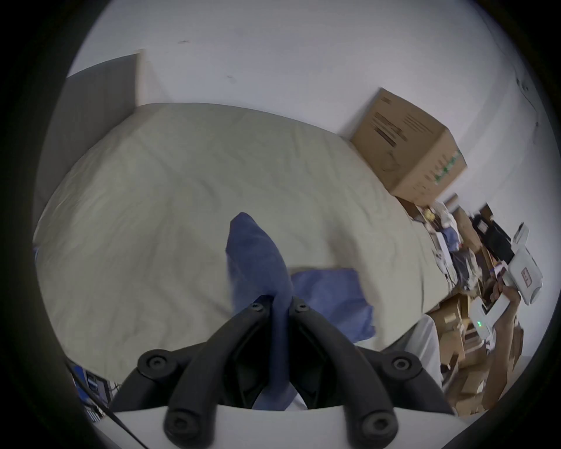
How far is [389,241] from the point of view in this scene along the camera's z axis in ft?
1.68

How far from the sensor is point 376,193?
690 mm

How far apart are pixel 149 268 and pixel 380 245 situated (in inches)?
24.32

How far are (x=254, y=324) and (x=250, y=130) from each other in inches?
28.95

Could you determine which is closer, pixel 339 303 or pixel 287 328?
pixel 287 328

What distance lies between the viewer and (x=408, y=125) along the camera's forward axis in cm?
61.1

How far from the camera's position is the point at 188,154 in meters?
0.43

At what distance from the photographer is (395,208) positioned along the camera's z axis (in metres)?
0.69

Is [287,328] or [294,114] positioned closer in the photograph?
[287,328]

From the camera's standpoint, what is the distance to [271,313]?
0.292 feet

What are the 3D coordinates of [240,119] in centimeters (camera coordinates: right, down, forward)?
(-19.5, -51.7, 68.6)

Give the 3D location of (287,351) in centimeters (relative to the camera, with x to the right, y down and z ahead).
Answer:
(0.4, 7.2, 7.7)

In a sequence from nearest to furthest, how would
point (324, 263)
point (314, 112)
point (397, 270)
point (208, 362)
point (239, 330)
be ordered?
point (208, 362)
point (239, 330)
point (324, 263)
point (397, 270)
point (314, 112)

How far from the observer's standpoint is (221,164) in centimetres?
44.5

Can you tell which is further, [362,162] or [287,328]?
[362,162]

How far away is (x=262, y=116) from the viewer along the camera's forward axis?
0.78 m

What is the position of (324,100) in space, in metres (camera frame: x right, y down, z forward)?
(0.276, -0.796, 0.846)

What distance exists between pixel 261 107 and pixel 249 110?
0.295 feet

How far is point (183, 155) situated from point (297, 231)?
16.04 inches

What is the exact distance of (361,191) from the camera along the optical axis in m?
0.63

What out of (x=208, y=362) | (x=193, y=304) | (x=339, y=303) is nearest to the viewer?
(x=208, y=362)

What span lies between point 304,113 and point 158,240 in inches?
42.17

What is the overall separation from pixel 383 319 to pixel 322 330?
40.7 cm
